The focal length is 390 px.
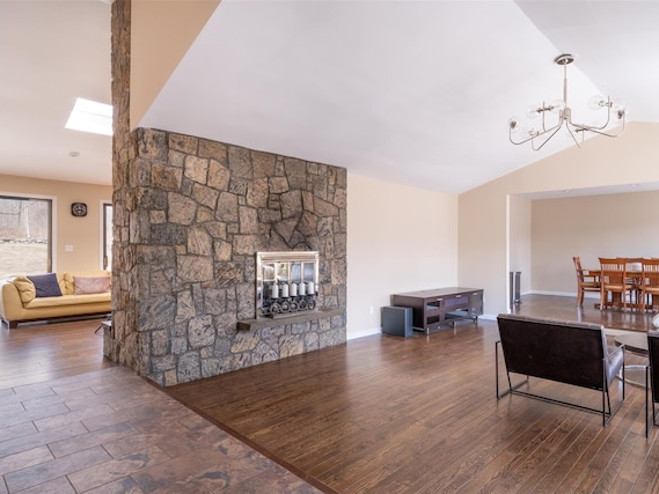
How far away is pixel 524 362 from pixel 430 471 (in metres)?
1.55

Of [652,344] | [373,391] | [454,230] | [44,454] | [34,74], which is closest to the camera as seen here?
[44,454]

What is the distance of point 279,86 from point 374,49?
2.88ft

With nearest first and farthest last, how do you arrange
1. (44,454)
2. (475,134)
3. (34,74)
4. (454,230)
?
1. (44,454)
2. (34,74)
3. (475,134)
4. (454,230)

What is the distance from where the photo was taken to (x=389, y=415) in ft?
10.3

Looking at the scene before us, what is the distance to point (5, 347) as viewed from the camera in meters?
4.94

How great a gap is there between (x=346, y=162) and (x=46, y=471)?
175 inches

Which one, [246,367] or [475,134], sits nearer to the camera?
[246,367]

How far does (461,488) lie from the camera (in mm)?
2172

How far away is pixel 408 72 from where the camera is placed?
3554mm

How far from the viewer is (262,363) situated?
14.9 ft

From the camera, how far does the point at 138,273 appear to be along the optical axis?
144 inches

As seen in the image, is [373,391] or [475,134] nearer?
[373,391]

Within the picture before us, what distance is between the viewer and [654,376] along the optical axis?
9.16ft

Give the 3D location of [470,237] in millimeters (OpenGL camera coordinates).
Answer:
(2787, 181, -7699)

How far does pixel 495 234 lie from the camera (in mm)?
7288

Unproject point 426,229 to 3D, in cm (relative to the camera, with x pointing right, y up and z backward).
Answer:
(179, 32, -720)

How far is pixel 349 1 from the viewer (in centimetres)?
263

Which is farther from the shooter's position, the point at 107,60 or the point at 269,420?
the point at 107,60

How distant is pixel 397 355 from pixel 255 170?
2.86 m

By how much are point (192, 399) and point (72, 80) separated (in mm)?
3946

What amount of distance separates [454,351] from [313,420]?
108 inches

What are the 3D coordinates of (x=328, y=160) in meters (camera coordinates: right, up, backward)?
(-0.02, 1.17, -5.25)
